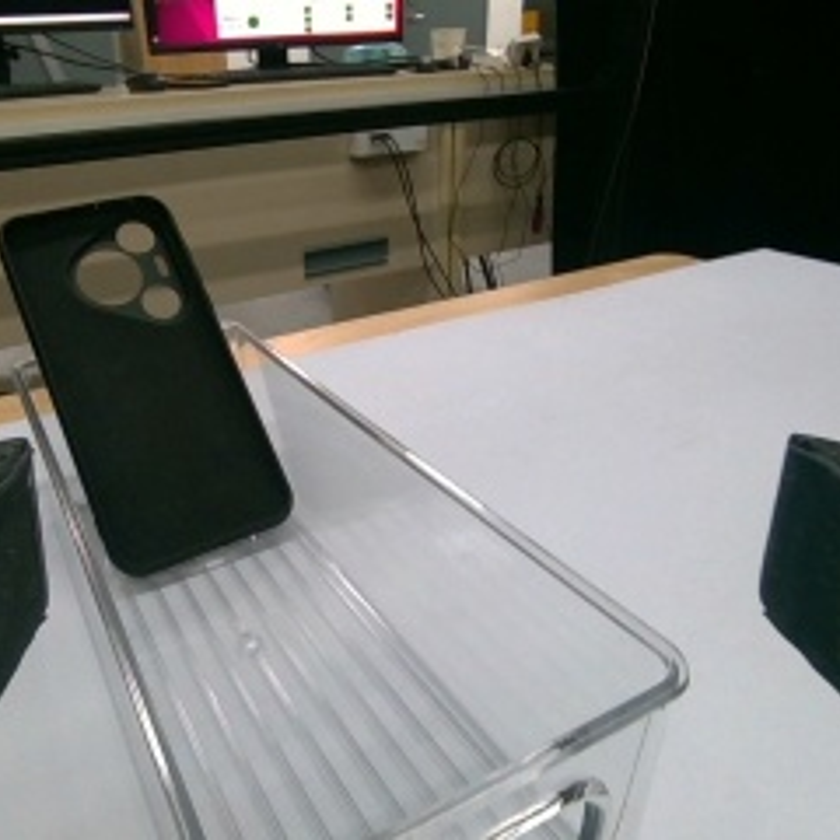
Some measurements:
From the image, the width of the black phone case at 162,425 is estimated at 76 mm.
